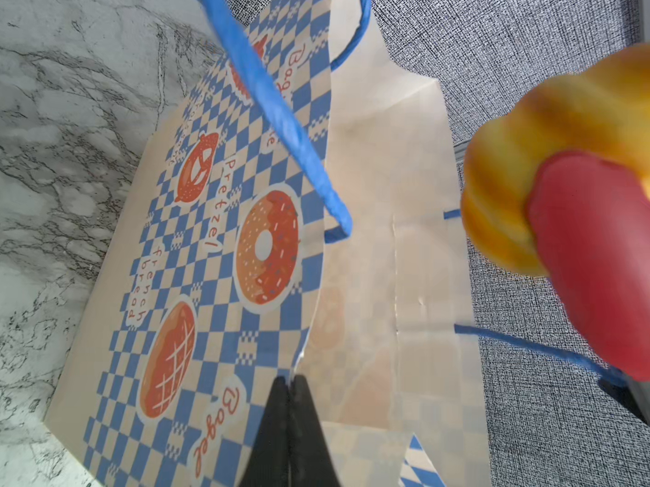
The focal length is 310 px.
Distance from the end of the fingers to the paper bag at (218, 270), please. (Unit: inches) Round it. I'd put it at 2 inches.
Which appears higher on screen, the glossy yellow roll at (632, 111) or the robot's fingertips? The glossy yellow roll at (632, 111) is higher in the frame.
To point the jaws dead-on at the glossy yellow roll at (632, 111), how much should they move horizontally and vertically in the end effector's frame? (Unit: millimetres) It's 98 millimetres to the right and 73 millimetres up.
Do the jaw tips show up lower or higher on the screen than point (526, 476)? In the shot, the jaw tips appear higher than point (526, 476).
